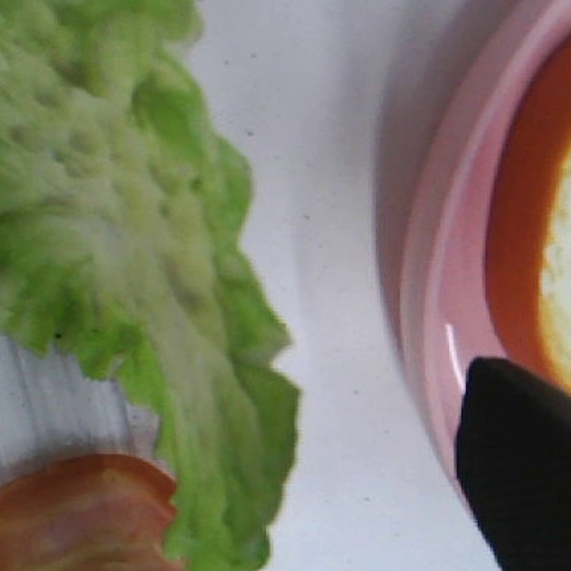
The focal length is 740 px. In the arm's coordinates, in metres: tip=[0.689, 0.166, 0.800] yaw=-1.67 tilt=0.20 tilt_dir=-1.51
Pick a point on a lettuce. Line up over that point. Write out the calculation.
Lettuce: pixel (102, 281)
Going straight down, the gripper lands at: (181, 414)
Offset right in the image ≈ -0.007 m
Offset up in the image ≈ 0.003 m
Image right, in the arm's axes = (cos(yaw), sin(yaw)) = (cos(-1.67), sin(-1.67)) = (-0.099, -0.995)
Image up, in the arm's axes = (-sin(yaw), cos(yaw)) = (0.995, -0.099)
Move = offset right × image right + offset up × image up = -0.007 × (-0.099, -0.995) + 0.003 × (0.995, -0.099) = (0.004, 0.007) m
Target = tip + move = (0.689, 0.166) + (0.004, 0.007) = (0.693, 0.173) m
Length of the move = √(0.004² + 0.007²) = 0.008 m
Lined up to begin with (within 0.02 m)? 0.008 < 0.02, so yes
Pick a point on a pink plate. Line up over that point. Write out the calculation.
Pink plate: pixel (442, 328)
Going straight down, the gripper lands at: (181, 414)
Offset right in the image ≈ 0.079 m
Offset up in the image ≈ -0.016 m (as if seen from straight overhead; perspective puts the point's pixel above the landing spot)
Image right, in the arm's axes = (cos(yaw), sin(yaw)) = (cos(-1.67), sin(-1.67)) = (-0.099, -0.995)
Image up, in the arm's axes = (-sin(yaw), cos(yaw)) = (0.995, -0.099)
Move = offset right × image right + offset up × image up = 0.079 × (-0.099, -0.995) + (-0.016) × (0.995, -0.099) = (-0.024, -0.077) m
Target = tip + move = (0.689, 0.166) + (-0.024, -0.077) = (0.665, 0.089) m
Length of the move = √((-0.024)² + (-0.077)²) = 0.081 m
Lined up to begin with (within 0.02 m)? 0.081 ≥ 0.02, so no
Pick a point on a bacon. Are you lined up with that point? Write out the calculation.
Bacon: pixel (87, 546)
Going straight down, the gripper lands at: (181, 414)
Offset right in the image ≈ -0.011 m
Offset up in the image ≈ -0.079 m
Image right, in the arm's axes = (cos(yaw), sin(yaw)) = (cos(-1.67), sin(-1.67)) = (-0.099, -0.995)
Image up, in the arm's axes = (-sin(yaw), cos(yaw)) = (0.995, -0.099)
Move = offset right × image right + offset up × image up = -0.011 × (-0.099, -0.995) + (-0.079) × (0.995, -0.099) = (-0.078, 0.019) m
Target = tip + move = (0.689, 0.166) + (-0.078, 0.019) = (0.611, 0.185) m
Length of the move = √((-0.078)² + 0.019²) = 0.080 m
Lined up (within 0.02 m)? 0.080 ≥ 0.02, so no
